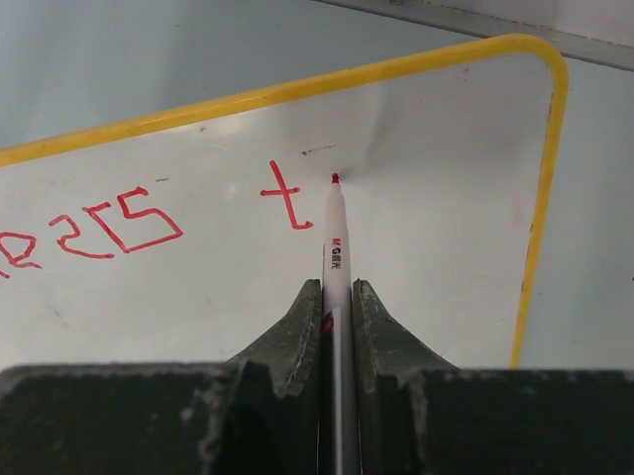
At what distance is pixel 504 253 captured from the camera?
0.740ft

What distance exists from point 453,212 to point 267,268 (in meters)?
0.10

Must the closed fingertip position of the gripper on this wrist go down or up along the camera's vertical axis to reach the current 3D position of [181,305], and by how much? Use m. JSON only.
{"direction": "down", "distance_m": 0.020}

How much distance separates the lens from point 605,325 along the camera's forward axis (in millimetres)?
351

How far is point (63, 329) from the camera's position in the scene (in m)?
0.25

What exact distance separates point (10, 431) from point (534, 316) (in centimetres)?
39.3

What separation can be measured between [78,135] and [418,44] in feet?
1.10

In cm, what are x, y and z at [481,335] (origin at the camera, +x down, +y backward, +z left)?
(6.5, -27.4, -10.9)

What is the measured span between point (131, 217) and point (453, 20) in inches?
14.39

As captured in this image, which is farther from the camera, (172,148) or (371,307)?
(172,148)

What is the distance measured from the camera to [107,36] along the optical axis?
1.469ft

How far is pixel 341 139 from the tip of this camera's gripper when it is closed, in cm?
6.5

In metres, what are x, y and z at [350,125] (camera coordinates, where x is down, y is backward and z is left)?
(-0.046, -0.174, -0.014)

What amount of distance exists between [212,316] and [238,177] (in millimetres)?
97

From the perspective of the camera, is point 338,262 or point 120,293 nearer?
point 338,262

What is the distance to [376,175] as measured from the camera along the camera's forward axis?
0.625 ft

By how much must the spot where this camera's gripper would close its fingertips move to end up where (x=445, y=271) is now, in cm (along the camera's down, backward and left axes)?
(0.1, -8.4, -6.3)

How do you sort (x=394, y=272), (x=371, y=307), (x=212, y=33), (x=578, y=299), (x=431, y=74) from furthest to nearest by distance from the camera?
(x=212, y=33) > (x=578, y=299) > (x=394, y=272) > (x=431, y=74) > (x=371, y=307)

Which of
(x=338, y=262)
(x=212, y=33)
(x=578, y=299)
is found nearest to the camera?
(x=338, y=262)

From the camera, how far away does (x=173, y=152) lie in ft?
0.59

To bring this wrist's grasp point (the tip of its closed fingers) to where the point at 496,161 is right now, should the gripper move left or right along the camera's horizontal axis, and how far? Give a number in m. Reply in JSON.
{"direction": "right", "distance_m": 0.073}

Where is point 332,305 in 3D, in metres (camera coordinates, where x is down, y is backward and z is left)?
(0.018, -0.114, -0.004)

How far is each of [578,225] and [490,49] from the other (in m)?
0.27

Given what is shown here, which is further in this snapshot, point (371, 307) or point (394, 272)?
point (394, 272)

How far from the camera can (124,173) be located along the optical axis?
185 mm

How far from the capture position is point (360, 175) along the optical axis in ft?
0.62

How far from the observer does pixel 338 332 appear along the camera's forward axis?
10.1 cm
